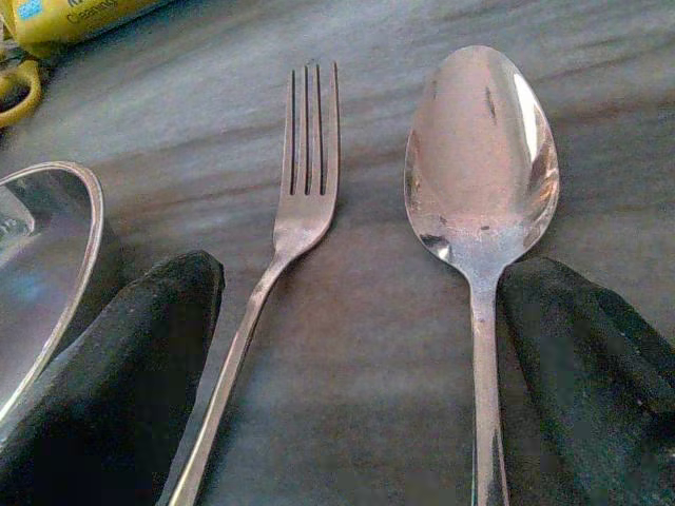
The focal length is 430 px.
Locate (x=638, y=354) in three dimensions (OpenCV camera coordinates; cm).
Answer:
(4.4, 1.6, 6.1)

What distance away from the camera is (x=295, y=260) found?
126 millimetres

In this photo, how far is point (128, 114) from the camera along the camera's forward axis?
23.7 cm

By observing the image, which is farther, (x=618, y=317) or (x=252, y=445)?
(x=252, y=445)

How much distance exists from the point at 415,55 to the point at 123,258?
132 mm

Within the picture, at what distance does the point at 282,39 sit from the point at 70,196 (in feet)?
0.390

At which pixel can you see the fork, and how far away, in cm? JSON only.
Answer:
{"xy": [306, 180], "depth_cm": 14.1}

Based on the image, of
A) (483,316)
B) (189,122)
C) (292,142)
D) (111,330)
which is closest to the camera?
(111,330)

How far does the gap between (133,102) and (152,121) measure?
0.038 metres

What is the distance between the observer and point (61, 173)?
6.50 inches

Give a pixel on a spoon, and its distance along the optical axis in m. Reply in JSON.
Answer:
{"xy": [483, 158], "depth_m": 0.104}

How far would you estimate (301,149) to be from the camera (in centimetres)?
15.1

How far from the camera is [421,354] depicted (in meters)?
0.095

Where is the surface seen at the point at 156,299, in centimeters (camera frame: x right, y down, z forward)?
(-3.1, 0.9, 7.2)

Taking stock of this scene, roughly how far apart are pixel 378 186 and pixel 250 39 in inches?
5.56

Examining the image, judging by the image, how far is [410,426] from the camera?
0.288 feet

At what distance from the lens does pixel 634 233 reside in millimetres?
90

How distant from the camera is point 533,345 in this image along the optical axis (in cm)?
8.0

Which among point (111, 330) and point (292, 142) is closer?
point (111, 330)
